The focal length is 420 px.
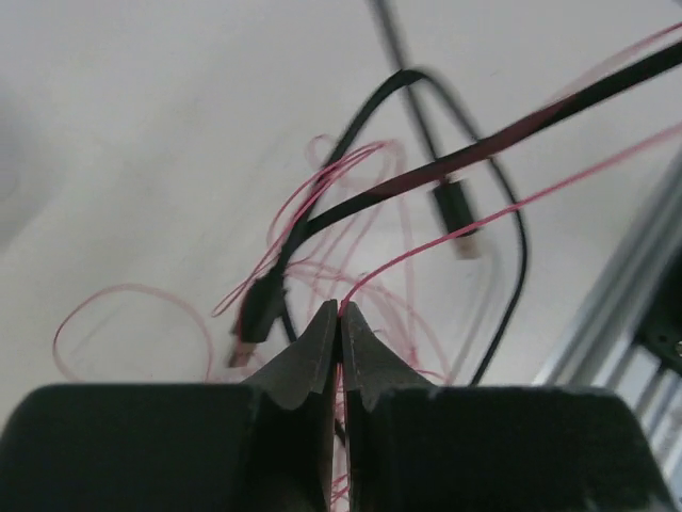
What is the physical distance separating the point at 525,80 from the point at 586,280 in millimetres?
192

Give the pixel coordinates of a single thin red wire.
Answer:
[426,246]

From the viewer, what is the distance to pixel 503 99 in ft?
1.248

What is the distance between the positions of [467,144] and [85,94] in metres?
0.318

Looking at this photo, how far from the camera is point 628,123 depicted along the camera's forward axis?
39.4 centimetres

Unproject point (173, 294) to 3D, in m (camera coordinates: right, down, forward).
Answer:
(-0.125, 0.024, 0.305)

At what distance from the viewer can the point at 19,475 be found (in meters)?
0.030

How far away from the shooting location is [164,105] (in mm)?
337

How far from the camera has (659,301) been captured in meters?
0.355

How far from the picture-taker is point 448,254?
34.0 centimetres

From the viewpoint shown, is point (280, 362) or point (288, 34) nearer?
point (280, 362)

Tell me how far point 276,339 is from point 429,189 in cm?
17.4

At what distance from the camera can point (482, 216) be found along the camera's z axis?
0.351m

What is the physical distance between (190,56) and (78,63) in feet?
0.289

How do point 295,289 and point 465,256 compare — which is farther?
point 465,256

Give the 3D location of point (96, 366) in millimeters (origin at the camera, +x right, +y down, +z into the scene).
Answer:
(-172, 72, 288)

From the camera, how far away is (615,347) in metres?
0.343

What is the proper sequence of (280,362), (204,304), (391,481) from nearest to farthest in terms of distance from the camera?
(391,481)
(280,362)
(204,304)
